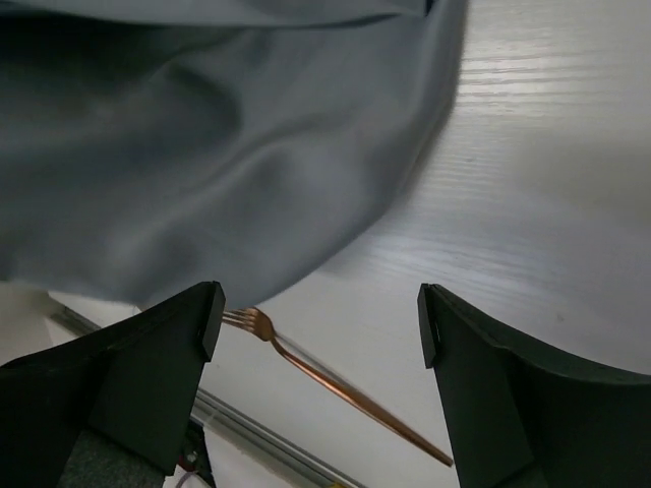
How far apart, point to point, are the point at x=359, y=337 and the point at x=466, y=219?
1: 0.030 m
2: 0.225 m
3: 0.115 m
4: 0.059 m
3
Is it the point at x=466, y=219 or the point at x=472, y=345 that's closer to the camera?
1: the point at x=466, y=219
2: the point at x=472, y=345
2
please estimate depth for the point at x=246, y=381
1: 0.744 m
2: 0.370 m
2
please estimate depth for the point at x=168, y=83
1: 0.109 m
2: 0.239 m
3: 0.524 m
2
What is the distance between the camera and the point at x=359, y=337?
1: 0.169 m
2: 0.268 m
2
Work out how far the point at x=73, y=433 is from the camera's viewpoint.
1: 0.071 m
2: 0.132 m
1
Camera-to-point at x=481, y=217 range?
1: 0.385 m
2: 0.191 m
2
